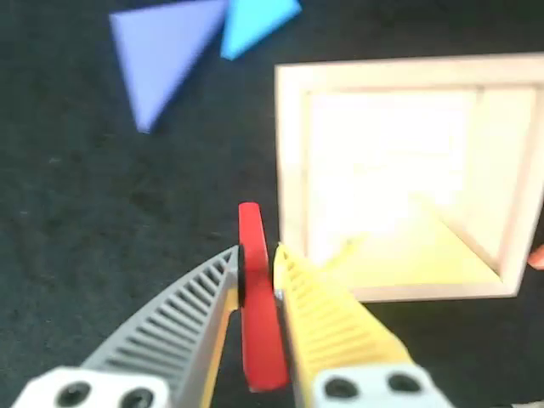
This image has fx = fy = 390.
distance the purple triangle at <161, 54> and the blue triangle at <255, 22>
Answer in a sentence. From the purple triangle at <161, 54> to the blue triangle at <255, 22> it is 4.0 centimeters.
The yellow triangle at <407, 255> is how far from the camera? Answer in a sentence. The distance from the camera to the yellow triangle at <407, 255> is 19.9 centimeters.
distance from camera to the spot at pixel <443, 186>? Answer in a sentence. Measured from the camera, the spot at pixel <443, 186> is 18.6 centimeters away.
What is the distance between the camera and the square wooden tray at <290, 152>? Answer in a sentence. The camera is separated from the square wooden tray at <290, 152> by 17.5 centimeters.
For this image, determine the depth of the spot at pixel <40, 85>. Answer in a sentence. The picture puts the spot at pixel <40, 85> at a depth of 16.9 centimeters.
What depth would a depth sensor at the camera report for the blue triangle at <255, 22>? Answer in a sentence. The camera is separated from the blue triangle at <255, 22> by 15.4 centimeters.
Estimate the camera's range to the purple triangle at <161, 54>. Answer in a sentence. The camera sees the purple triangle at <161, 54> at a depth of 15.9 centimeters.
